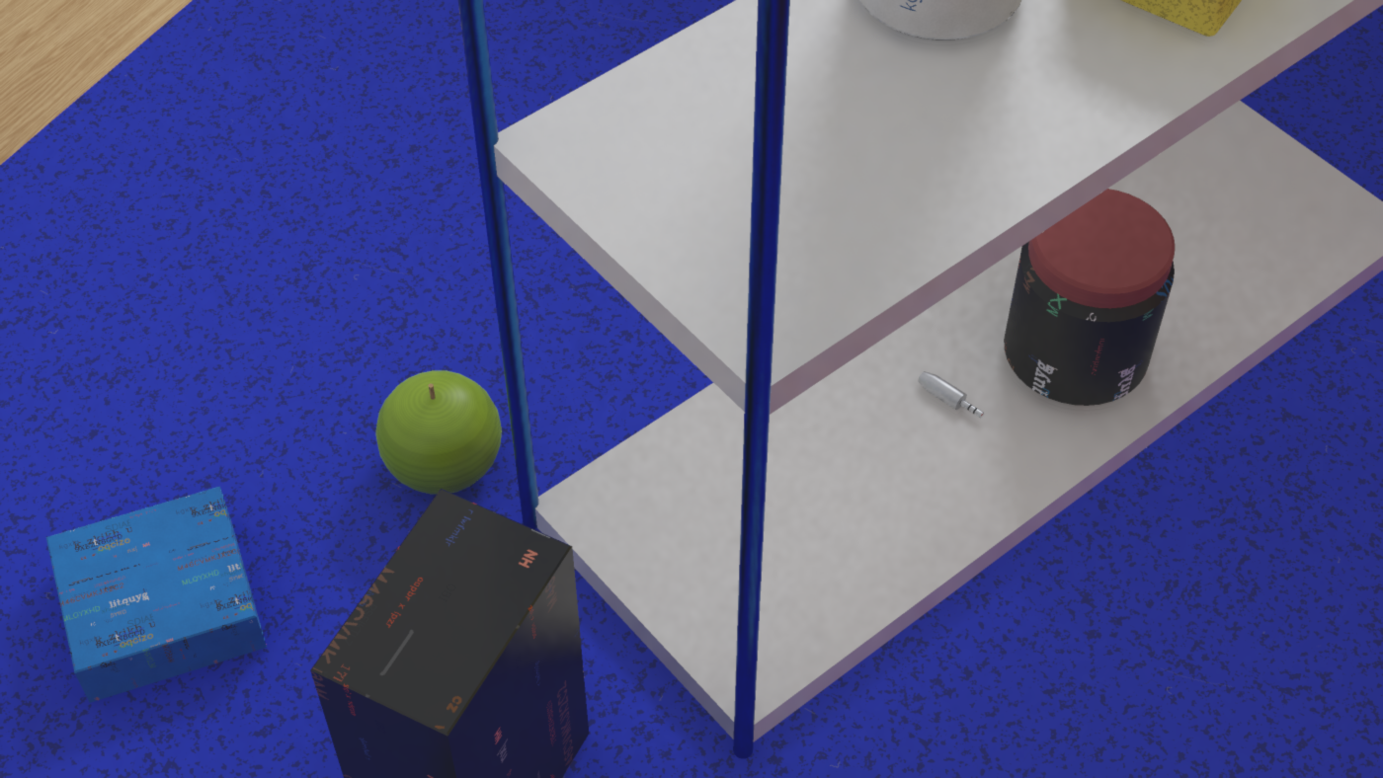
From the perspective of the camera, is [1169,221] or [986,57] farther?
[1169,221]

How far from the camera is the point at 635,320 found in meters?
1.106

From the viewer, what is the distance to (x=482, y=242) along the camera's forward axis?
114.1 cm

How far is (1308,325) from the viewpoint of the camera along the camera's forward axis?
1.102 metres

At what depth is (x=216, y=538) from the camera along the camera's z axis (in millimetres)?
980

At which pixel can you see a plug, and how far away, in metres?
(946, 392), 1.040 metres

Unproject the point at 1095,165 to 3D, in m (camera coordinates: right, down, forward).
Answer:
(0.162, -0.090, 0.793)

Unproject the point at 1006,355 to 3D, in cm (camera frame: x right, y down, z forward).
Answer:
(16.9, -1.8, 105.9)

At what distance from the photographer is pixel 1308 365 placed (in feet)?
3.560

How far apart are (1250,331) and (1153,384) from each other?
69mm

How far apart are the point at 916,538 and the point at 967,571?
0.030 m

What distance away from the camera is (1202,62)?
0.829 m

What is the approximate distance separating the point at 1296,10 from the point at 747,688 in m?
0.381

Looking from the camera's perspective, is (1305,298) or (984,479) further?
(1305,298)

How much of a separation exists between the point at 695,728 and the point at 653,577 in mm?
79

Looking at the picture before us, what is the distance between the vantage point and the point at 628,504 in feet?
3.308

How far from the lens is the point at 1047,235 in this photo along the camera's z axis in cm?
99.3

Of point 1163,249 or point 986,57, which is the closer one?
point 986,57
